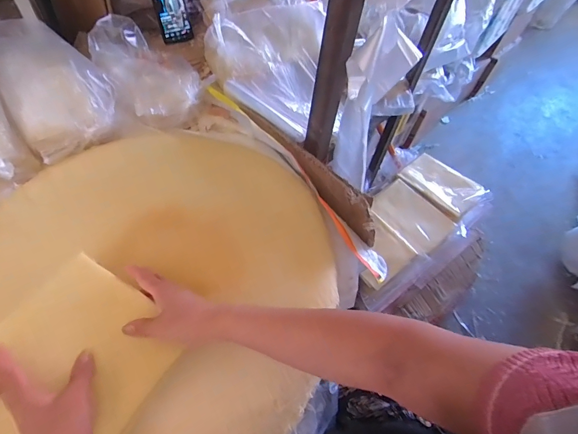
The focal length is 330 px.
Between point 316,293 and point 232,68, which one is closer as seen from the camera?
point 316,293

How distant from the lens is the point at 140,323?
0.394m

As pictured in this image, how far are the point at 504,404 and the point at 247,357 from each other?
11.26 inches

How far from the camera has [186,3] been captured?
0.845 m

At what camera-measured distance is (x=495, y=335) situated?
3.641ft

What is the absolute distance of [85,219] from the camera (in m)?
0.531

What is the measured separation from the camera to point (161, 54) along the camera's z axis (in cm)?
78.9

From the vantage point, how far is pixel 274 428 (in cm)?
42.5

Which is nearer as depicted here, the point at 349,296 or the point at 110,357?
the point at 110,357

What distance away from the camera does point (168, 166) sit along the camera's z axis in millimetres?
613

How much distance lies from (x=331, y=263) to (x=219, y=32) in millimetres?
524

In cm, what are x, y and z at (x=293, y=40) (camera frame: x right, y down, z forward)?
(0.9, -39.5, 75.6)

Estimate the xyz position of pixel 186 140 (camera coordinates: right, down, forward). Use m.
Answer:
(-0.199, -0.148, 0.638)

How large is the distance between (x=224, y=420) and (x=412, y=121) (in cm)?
144.3

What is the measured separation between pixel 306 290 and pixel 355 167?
0.251 m

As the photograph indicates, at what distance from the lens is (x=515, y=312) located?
120.9 centimetres

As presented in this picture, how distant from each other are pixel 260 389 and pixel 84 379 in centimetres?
20.5

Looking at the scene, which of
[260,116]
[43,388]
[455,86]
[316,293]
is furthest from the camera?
[455,86]

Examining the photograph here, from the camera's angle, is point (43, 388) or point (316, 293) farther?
point (316, 293)

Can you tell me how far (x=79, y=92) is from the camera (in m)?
0.584

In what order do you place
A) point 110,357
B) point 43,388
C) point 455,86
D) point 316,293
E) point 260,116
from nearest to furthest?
point 43,388, point 110,357, point 316,293, point 260,116, point 455,86

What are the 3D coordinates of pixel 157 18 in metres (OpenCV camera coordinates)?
(-0.319, -0.479, 0.796)

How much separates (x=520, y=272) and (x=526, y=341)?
0.824 feet
